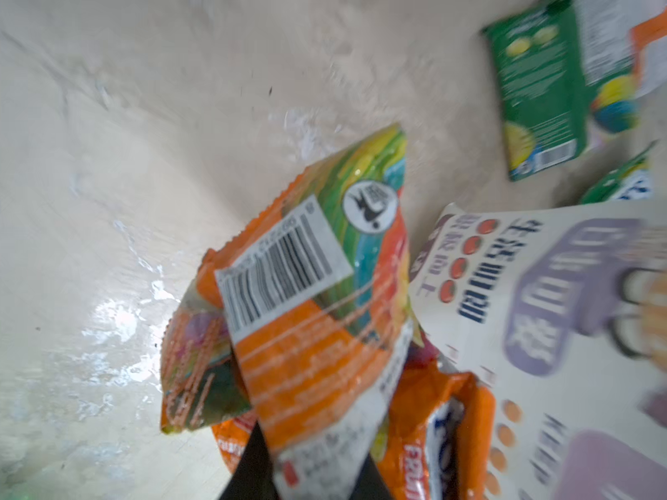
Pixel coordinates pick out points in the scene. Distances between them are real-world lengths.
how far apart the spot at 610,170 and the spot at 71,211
The vector from the spot at 610,170 to the spot at 71,211 has a length of 550mm.

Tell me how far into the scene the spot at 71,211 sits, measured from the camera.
The distance from the camera to the spot at 71,211 is 175mm.

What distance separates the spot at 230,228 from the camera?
From where the picture was taken, the spot at 230,228 is about 216mm away.

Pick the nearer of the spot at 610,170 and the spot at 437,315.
Of the spot at 610,170 and the spot at 437,315, nearest the camera position is the spot at 437,315.

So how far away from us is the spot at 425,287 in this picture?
The estimated depth of the spot at 425,287 from the camera is 217mm.

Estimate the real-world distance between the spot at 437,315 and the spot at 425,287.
Straight-line distance, the spot at 437,315 to the spot at 425,287: 27mm.

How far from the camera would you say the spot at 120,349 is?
In this image, the depth of the spot at 120,349 is roughly 199mm.

